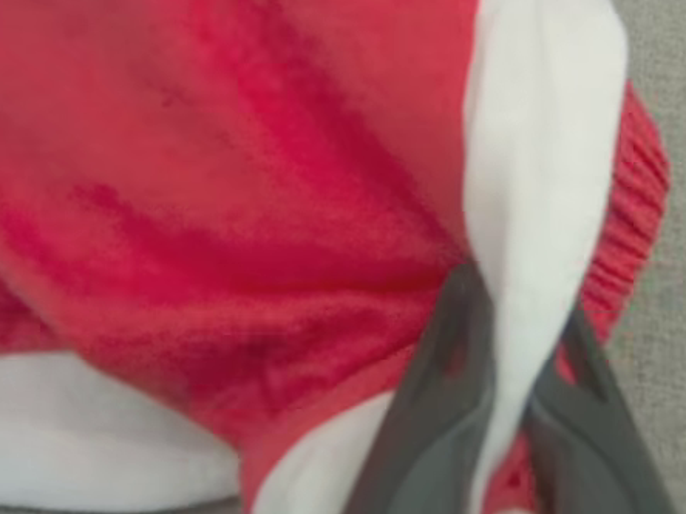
Which of pixel (147, 79) and pixel (532, 338) is the camera farther from?
A: pixel (147, 79)
B: pixel (532, 338)
Answer:
A
Distance of pixel (42, 344) relative to the red garment near (144, 105)?
A: 48 mm
B: 29 mm
Answer:
A
Identify whichever of the red garment near (144, 105) and pixel (42, 344) lies farther from the camera.
A: pixel (42, 344)
B: the red garment near (144, 105)
Answer:
A
Range to pixel (232, 124)?
A: 24 mm
B: 53 mm
C: 116 mm
Answer:
C
How far off is pixel (269, 161) from whoever took this picture?
A: 52 mm
B: 11 mm
C: 114 mm
D: 24 mm
Answer:
C
In this photo, does pixel (142, 477) lie less than 190 mm from the point the shot was taken from?
A: No
B: Yes
Answer:
B
What's the camera depth reading for pixel (232, 277)?
A: 422 mm
B: 222 mm
C: 117 mm
Answer:
C
